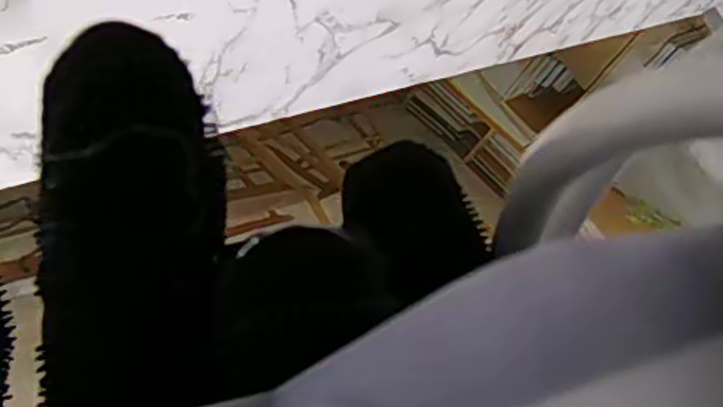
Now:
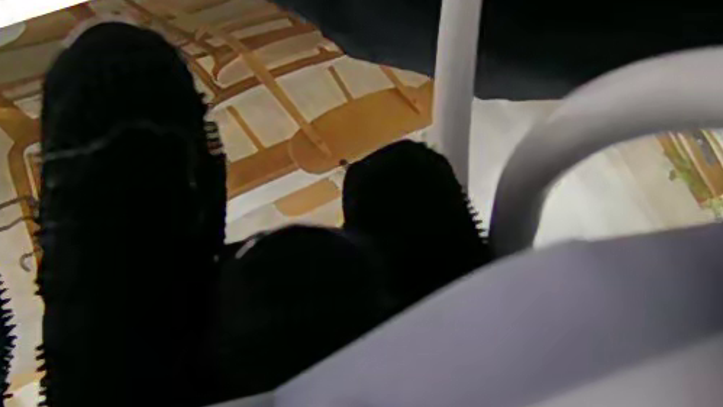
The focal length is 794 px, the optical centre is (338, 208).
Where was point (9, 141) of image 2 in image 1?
out of view
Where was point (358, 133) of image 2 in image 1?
hidden
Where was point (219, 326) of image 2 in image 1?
on the gripper
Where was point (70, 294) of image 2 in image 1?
on the gripper
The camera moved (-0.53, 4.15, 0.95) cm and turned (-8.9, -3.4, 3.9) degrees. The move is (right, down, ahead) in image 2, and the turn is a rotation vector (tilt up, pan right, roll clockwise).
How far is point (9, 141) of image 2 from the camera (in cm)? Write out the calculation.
Match in image 1: out of view, so can't triangulate
Depth by eye ≈ 66.8 cm
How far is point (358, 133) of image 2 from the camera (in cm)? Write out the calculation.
Match in image 1: hidden, so can't triangulate
Depth by eye ≈ 75.9 cm
